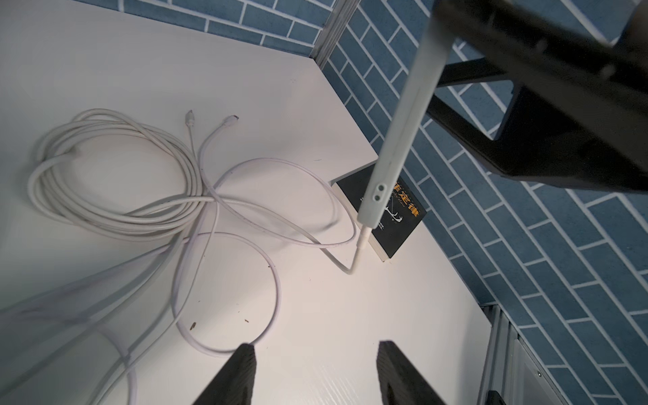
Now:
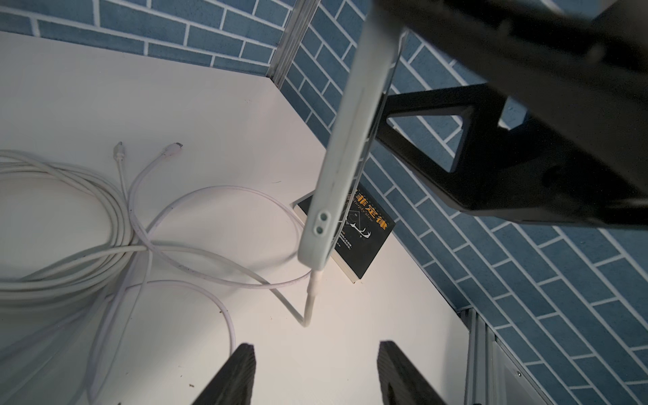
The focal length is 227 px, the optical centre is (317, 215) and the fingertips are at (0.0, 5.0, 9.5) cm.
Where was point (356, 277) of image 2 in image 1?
[386, 256]
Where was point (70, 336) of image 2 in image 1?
[159, 264]
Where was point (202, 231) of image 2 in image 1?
[257, 194]
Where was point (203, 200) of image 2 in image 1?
[257, 168]
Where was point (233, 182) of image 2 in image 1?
[280, 155]
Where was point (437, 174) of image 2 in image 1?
[481, 143]
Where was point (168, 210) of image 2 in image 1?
[228, 174]
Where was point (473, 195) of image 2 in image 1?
[514, 162]
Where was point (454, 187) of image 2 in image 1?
[496, 154]
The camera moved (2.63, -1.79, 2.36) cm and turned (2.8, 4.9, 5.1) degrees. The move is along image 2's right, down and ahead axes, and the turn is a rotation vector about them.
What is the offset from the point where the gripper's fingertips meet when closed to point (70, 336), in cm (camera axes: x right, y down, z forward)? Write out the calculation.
Match in image 1: (159, 264)
Lens distortion: small
With the camera's turn undone = (159, 264) rotated by (-2.8, -4.9, -5.1) degrees = (132, 295)
Parallax in x = 132 - 70 = 62 px
Pixels from centre = 132 - 317 = -185 px
Depth = (focal length · move right - pixels from centre · move ahead) / parallax = (227 · 2.63 - (-185) · 2.36) / 62 = (597.01 - (-436.6)) / 62 = 1033.61 / 62 = 16.7 cm
Right of the camera ≈ -18.3 cm
Down from the camera ≈ 8.3 cm
Offset = (right, down, depth) - fingertips = (-18.3, 8.3, 16.7) - (0.0, 5.0, 9.5) = (-18.3, 3.3, 7.2) cm
If I closed now, would that point be between the fingertips? no
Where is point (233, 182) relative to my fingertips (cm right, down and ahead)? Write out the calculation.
Match in image 1: (280, 155)
Lens distortion: small
With the camera's turn undone = (280, 155) rotated by (-2.8, -4.9, -5.1) degrees = (256, 170)
Parallax in x = 256 - 233 = 23 px
Pixels from centre = 256 - 317 = -61 px
Depth = (focal length · move right - pixels from centre · move ahead) / parallax = (227 · 2.63 - (-61) · 2.36) / 23 = (597.01 - (-143.96)) / 23 = 740.97 / 23 = 32.2 cm
Right of the camera ≈ -11.8 cm
Down from the camera ≈ -4.4 cm
Offset = (right, down, depth) - fingertips = (-11.8, -4.4, 32.2) - (0.0, 5.0, 9.5) = (-11.8, -9.4, 22.7) cm
If I closed now, would that point be between the fingertips? no
